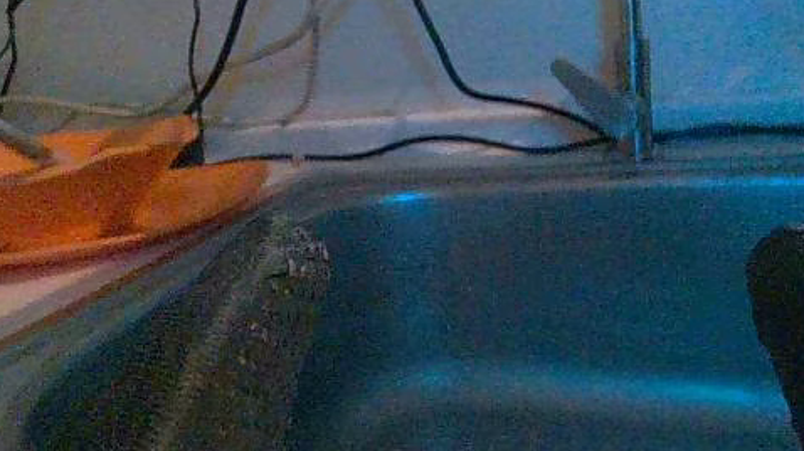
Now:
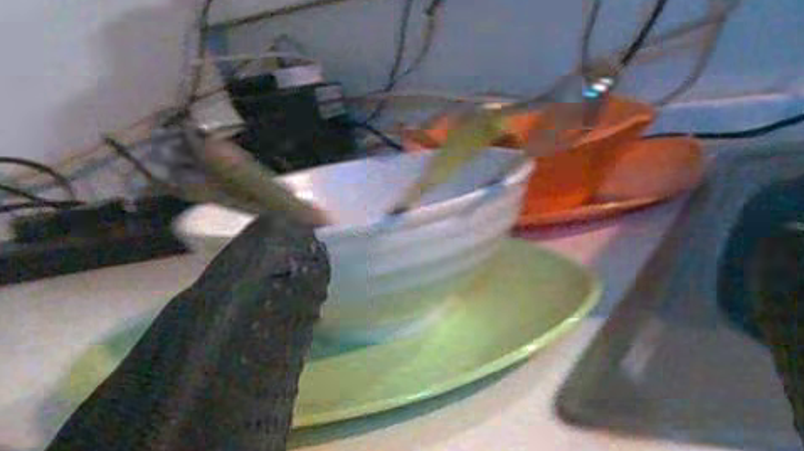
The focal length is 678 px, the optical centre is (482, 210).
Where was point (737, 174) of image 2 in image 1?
[291, 205]
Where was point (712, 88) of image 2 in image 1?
[323, 110]
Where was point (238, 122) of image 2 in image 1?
out of view
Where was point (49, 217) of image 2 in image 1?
out of view
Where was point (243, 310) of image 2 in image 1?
on the gripper
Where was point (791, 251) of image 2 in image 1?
on the gripper
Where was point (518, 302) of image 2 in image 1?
out of view
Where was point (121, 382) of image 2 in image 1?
on the gripper
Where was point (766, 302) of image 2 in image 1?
on the gripper
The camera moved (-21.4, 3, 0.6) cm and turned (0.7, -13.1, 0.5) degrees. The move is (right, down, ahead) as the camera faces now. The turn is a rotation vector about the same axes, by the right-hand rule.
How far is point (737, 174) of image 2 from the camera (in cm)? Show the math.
In image 1: (291, 205)
Lens distortion: small
Without the rotation = (291, 205) rotated by (-0.7, 13.1, -0.5) degrees = (451, 214)
Shift in x = 451 - 737 = -286 px
Pixels from centre = 451 - 482 = -31 px
Depth = (focal length · move right - pixels from centre · move ahead) / shift = (678 · (-21.4) - (-31) · 0.6) / (-286) = (-14509.2 - (-18.6)) / (-286) = -14490.6 / (-286) = 50.7 cm
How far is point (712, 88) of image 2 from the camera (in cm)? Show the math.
In image 1: (323, 110)
Lens distortion: small
Without the rotation = (323, 110) rotated by (-0.7, 13.1, -0.5) degrees = (480, 122)
Shift in x = 480 - 712 = -232 px
Pixels from centre = 480 - 482 = -2 px
Depth = (focal length · move right - pixels from centre · move ahead) / shift = (678 · (-21.4) - (-2) · 0.6) / (-232) = (-14509.2 - (-1.2)) / (-232) = -14508 / (-232) = 62.5 cm
